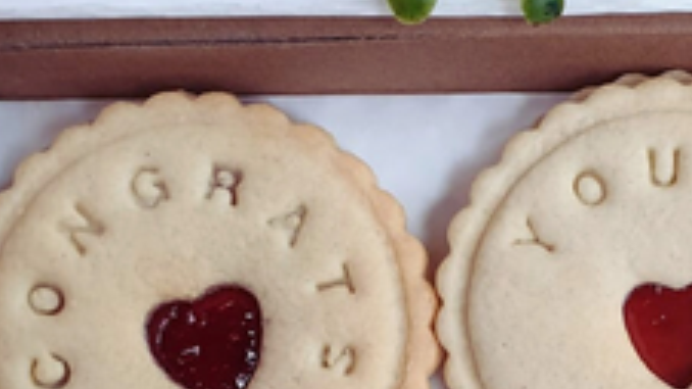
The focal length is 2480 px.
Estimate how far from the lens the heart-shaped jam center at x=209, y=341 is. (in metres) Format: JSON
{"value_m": 0.362}
